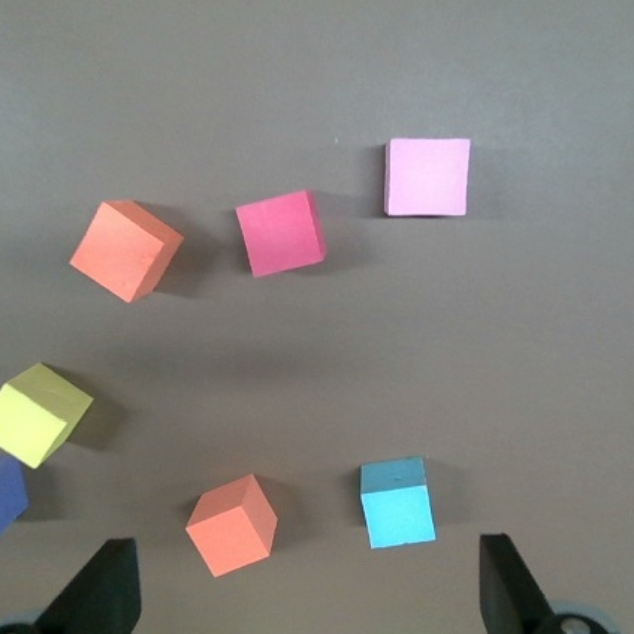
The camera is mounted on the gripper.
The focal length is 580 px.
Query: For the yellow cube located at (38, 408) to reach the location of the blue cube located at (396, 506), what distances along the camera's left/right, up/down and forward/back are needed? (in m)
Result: 0.322 m right; 0.091 m down; 0.016 m forward
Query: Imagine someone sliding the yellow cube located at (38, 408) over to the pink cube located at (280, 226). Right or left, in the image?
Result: right
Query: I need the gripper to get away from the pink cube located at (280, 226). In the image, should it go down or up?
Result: down
